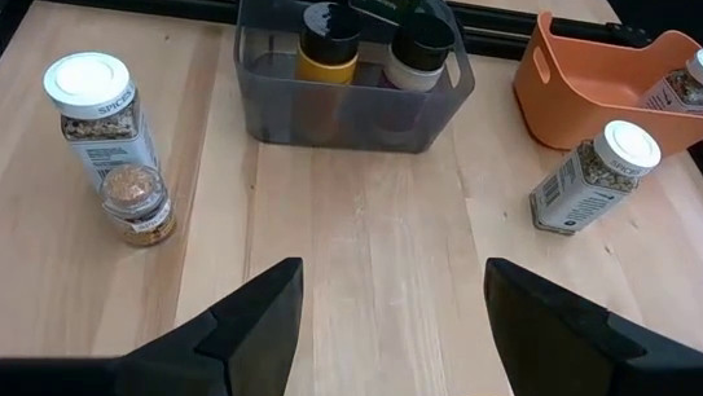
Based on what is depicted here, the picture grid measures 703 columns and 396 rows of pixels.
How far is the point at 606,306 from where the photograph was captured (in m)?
0.352

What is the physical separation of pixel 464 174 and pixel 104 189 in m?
0.298

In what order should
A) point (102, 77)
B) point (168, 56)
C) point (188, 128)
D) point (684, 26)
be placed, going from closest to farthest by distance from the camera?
1. point (102, 77)
2. point (188, 128)
3. point (168, 56)
4. point (684, 26)

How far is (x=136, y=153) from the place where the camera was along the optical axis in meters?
0.277

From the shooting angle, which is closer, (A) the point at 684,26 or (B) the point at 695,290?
(B) the point at 695,290

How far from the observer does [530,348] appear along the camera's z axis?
8.2 centimetres

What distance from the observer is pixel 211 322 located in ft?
0.228

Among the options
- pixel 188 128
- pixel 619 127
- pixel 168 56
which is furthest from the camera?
pixel 168 56

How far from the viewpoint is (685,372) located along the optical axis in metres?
0.049

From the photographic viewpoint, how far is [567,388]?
0.231 ft

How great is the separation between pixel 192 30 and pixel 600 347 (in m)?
0.472

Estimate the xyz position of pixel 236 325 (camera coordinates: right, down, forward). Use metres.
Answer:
(-0.019, 0.021, 0.069)

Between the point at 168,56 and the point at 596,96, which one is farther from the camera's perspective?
the point at 596,96

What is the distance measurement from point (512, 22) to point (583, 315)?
0.544 meters

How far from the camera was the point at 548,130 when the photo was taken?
0.425 m

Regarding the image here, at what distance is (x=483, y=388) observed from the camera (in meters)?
0.296

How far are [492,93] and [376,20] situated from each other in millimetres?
192

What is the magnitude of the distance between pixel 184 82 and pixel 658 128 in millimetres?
460

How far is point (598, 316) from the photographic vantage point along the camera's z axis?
72mm

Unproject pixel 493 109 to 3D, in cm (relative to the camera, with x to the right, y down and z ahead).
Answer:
(15.6, -9.7, 46.0)

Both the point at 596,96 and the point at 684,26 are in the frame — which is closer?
the point at 596,96

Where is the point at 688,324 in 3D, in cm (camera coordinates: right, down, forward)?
(29.1, 10.9, 35.6)

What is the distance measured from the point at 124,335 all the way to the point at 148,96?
215 mm
